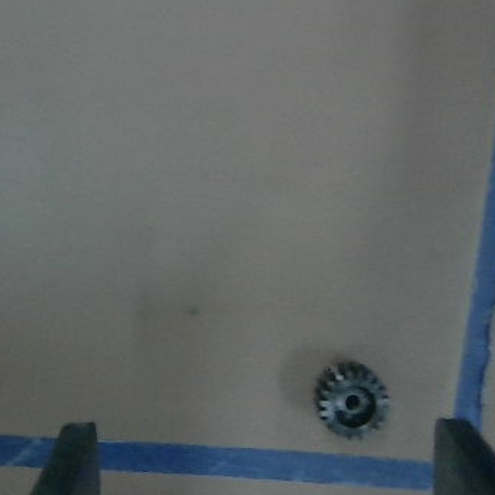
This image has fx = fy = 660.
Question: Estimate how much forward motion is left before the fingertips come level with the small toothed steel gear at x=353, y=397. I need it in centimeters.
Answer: 4.9 centimeters

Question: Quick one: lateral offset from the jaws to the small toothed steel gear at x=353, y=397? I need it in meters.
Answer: 0.032 meters right

